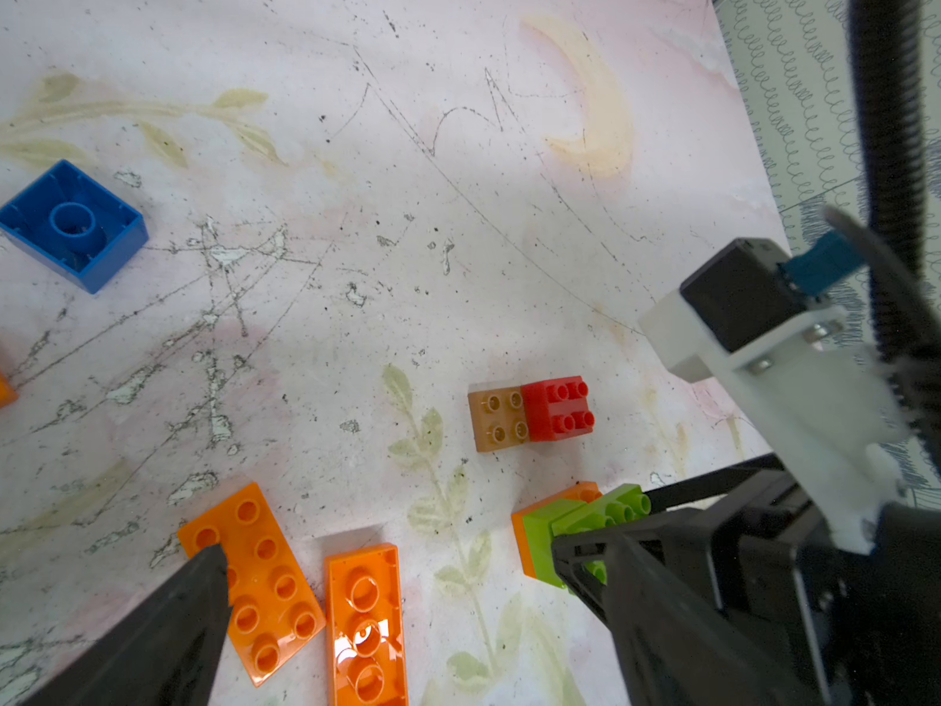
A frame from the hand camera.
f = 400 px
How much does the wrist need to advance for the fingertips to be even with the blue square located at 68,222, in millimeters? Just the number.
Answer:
91
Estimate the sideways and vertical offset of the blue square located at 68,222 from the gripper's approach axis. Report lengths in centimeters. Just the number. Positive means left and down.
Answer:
[+13.3, -5.9]
